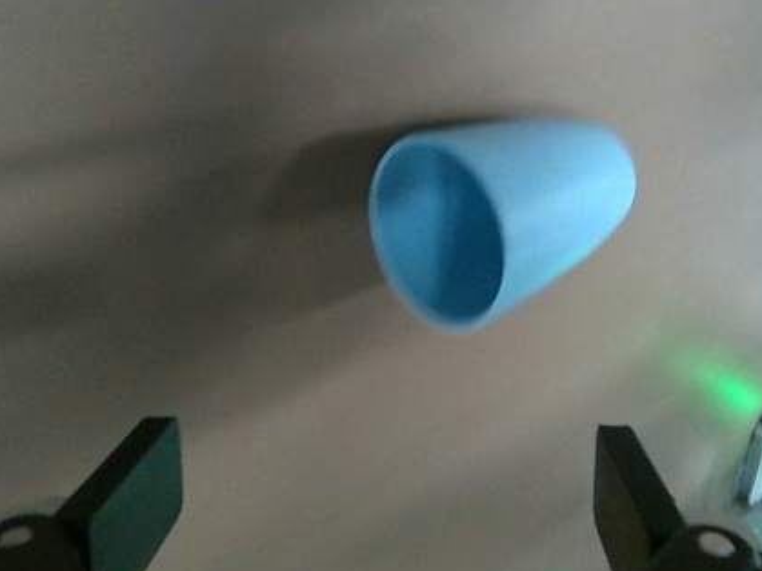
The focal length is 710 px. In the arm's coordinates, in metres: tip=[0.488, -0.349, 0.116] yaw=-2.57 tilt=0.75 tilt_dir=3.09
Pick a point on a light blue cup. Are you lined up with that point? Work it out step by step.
Light blue cup: at (555, 202)
Where the gripper would land if lowered straight down: (194, 248)
Gap right in the picture: about 0.114 m
Gap up in the picture: about 0.005 m
Picture right, in the arm's axes = (cos(yaw), sin(yaw)) = (cos(-2.57), sin(-2.57)) = (-0.841, -0.541)
Picture up, in the arm's axes = (-sin(yaw), cos(yaw)) = (0.541, -0.841)
Move = gap right * picture right + gap up * picture up = 0.114 * (-0.841, -0.541) + 0.005 * (0.541, -0.841) = (-0.093, -0.066) m
New position = tip + move = (0.488, -0.349) + (-0.093, -0.066) = (0.395, -0.415) m
Length of the move = sqrt((-0.093)^2 + (-0.066)^2) = 0.114 m
Lined up (within 0.02 m)? 0.114 >= 0.02, so no
